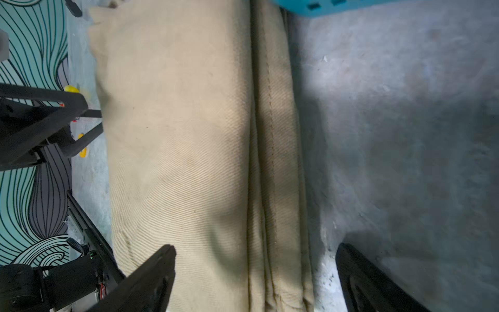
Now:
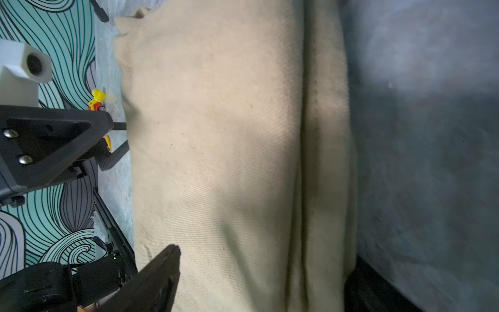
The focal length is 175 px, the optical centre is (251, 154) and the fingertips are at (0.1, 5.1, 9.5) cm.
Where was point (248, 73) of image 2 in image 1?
[209, 58]
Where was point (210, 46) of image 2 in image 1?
[177, 32]
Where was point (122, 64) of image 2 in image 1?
[96, 53]
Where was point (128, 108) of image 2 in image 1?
[103, 95]
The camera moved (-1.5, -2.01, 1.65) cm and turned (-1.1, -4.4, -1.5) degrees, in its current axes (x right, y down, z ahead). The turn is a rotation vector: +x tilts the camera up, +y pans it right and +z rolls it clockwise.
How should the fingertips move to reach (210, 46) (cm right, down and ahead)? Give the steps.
In image 1: (177, 32)
Lens distortion: small, but non-square pixels can throw off triangulation
Depth by eye ≈ 9.5 cm
Right of the camera ≈ -2.2 cm
Down from the camera ≈ -5.5 cm
From the fingertips = (right, down, depth) - fingertips = (-2.2, -5.5, 9.5) - (0.1, 5.1, 9.5) = (-2.3, -10.6, 0.0) cm
Between the fingers? no
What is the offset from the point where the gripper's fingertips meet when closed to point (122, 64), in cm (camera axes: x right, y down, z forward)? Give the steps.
In image 1: (96, 53)
Lens distortion: small, but non-square pixels can throw off triangulation
Depth by eye ≈ 18.6 cm
Right of the camera ≈ -13.8 cm
Down from the camera ≈ -8.9 cm
From the fingertips = (right, down, depth) - fingertips = (-13.8, -8.9, 18.6) - (0.1, 5.1, 9.5) = (-13.9, -14.0, 9.1) cm
Between the fingers? no
